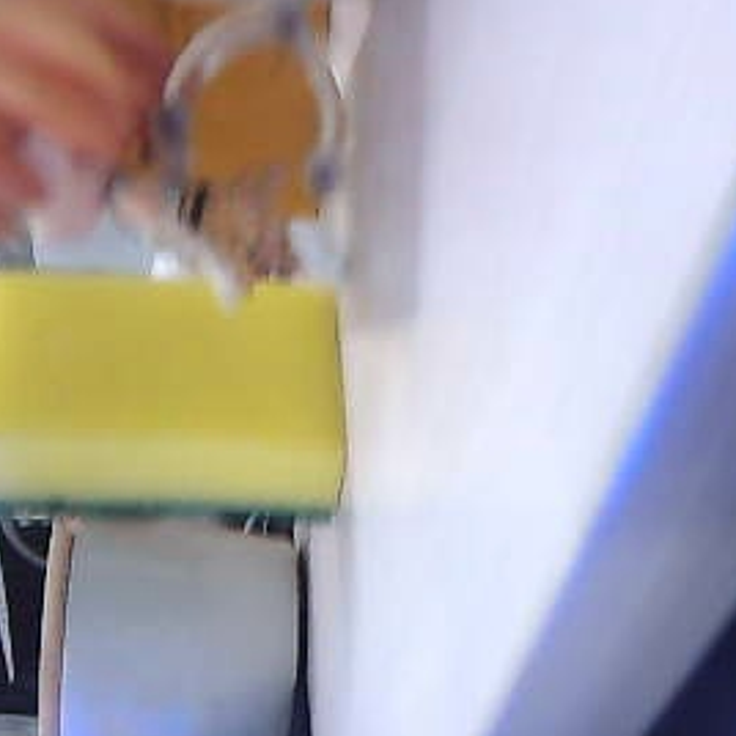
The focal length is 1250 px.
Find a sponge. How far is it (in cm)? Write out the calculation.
Pixel: (102, 394)
Endpoints: (141, 278), (141, 512)
Apparent span = 512 - 278 = 234 px
Real span: about 6.6 cm
Depth = focal length * real span / apparent span = 1250 * 6.6 / 234 = 35.3 cm
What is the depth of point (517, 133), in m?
0.172
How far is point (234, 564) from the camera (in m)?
0.422
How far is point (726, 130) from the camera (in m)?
0.100
